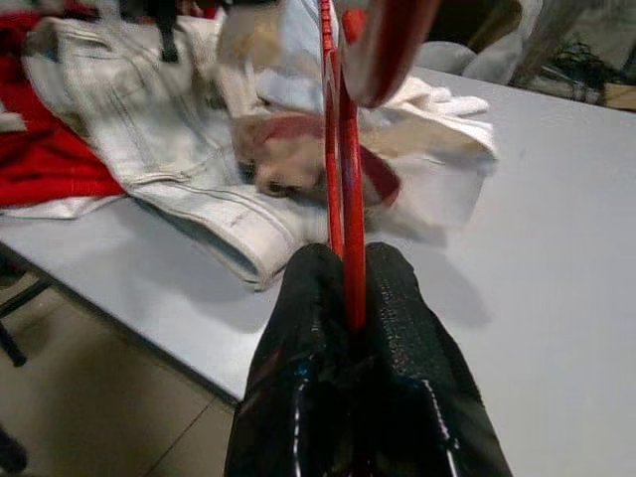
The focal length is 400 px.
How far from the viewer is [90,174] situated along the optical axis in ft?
1.110

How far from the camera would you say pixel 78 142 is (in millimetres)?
348

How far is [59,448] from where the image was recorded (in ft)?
2.787

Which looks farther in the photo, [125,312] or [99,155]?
[99,155]

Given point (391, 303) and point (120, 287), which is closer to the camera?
point (391, 303)

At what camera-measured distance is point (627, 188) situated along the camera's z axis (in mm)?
425

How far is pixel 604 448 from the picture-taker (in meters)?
0.201

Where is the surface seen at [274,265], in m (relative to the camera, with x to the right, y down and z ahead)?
(-0.026, 0.021, 0.250)

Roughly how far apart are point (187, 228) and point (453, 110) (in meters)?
0.413

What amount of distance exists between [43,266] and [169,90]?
0.183 metres

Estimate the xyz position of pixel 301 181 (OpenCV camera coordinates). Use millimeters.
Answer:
(-10, -33, 266)

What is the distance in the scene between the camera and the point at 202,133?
36.5cm

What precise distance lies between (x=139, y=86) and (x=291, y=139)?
17.8cm

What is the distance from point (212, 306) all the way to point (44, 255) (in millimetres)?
132

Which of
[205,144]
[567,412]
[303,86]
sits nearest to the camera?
[567,412]

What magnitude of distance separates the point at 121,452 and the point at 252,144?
846 millimetres

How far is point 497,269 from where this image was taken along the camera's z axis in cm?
30.3

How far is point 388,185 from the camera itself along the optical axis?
0.912ft

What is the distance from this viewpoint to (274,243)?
0.247 m

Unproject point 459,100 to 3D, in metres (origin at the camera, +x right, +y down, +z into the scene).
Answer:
(0.206, -0.187, 0.576)

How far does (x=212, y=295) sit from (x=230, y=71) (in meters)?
0.179

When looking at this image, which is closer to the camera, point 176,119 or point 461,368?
point 461,368

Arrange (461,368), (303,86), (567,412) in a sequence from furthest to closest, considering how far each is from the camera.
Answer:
(303,86) > (567,412) > (461,368)
